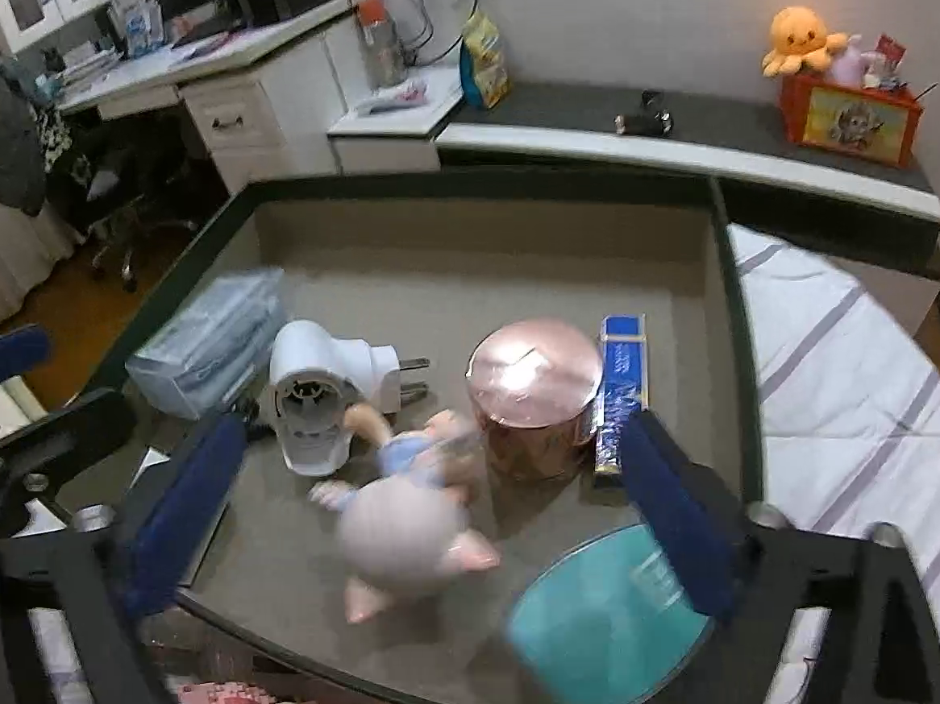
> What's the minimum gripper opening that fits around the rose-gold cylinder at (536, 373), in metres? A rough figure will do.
About 0.04 metres across.
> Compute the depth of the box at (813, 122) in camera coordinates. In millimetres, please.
I'd estimate 769 millimetres.
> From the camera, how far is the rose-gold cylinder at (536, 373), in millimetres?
It's roughly 160 millimetres from the lens.
